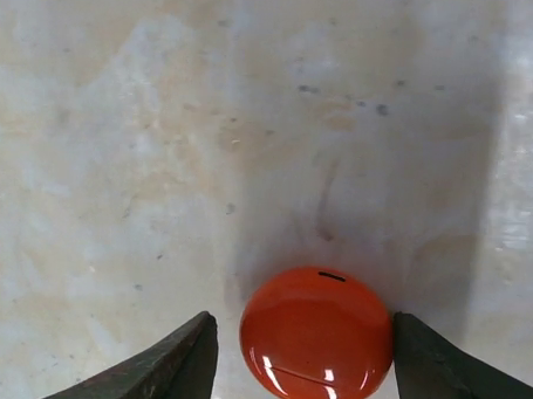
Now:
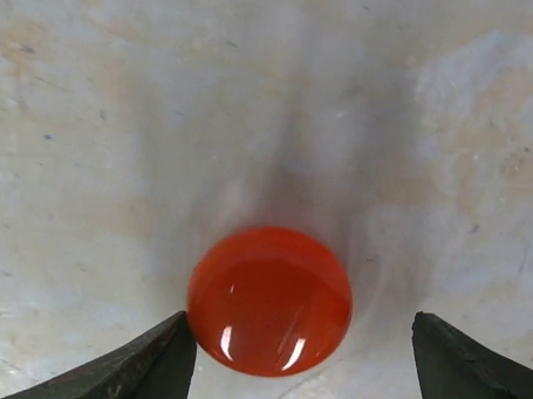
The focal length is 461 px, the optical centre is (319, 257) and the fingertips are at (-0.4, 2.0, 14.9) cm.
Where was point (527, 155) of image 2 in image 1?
[236, 124]
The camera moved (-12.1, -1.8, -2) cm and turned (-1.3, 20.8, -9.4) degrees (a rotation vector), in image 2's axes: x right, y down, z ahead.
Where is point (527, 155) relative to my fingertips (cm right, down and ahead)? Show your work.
Same point in image 1: (236, 124)
Lens distortion: small
Corrected for the turn = (236, 124) rotated by (1.3, -20.8, 9.4) degrees = (71, 65)
Disparity in x = 71 - 527 = -456 px
Pixels from centre = 71 - 319 = -248 px
Depth = (focal length * move right - pixels from centre * move ahead) / disparity = (461 * (-12.1) - (-248) * (-2)) / (-456) = (-5578.1 - 496) / (-456) = -6074.1 / (-456) = 13.3 cm
Right of the camera = (x - centre x) * depth / focal length = (527 - 319) * 13.3 / 461 = 6.0 cm
Down from the camera = (y - centre y) * depth / focal length = (155 - 257) * 13.3 / 461 = -2.9 cm
Offset = (right, down, depth) - fingertips = (6.0, -2.9, 13.3) - (-0.4, 2.0, 14.9) = (6.4, -4.9, -1.6) cm
Between the fingers? no
